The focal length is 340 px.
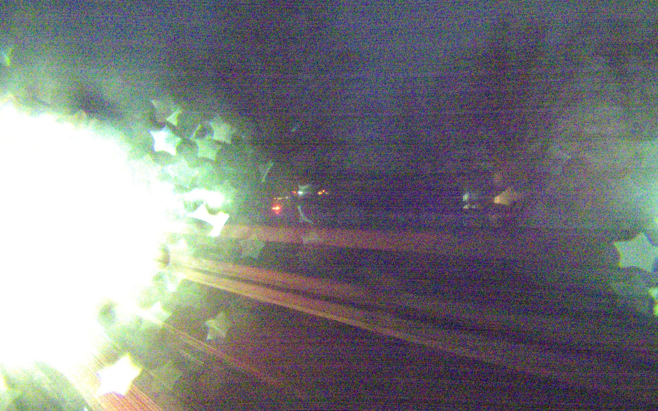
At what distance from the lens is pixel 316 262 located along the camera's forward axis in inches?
743

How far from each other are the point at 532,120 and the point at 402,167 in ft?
24.1

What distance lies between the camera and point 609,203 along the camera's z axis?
16.3m

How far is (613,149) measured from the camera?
18.0m

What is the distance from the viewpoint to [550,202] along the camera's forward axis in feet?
54.8

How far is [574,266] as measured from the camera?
6.72 feet

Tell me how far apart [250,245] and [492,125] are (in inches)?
661

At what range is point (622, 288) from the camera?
194cm

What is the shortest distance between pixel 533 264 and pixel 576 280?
0.76 ft

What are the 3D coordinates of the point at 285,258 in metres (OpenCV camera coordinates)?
(-1.78, 2.45, 15.89)

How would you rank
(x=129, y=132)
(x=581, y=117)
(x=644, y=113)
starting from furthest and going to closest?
(x=129, y=132) > (x=581, y=117) > (x=644, y=113)

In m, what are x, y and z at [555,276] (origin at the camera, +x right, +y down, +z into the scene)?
(1.42, 0.43, 2.09)

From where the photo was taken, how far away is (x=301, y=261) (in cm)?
1827

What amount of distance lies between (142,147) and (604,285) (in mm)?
42742

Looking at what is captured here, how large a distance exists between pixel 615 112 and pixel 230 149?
62.7 ft

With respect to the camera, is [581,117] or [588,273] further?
[581,117]

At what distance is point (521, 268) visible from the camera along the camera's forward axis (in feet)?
7.36

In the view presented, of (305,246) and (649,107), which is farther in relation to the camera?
(649,107)

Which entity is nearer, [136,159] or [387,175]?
[387,175]

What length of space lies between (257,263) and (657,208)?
1996 cm

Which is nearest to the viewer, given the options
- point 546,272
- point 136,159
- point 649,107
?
point 546,272

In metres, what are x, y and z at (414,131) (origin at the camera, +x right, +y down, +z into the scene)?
(5.59, -4.35, 20.98)

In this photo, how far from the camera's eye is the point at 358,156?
13.0m
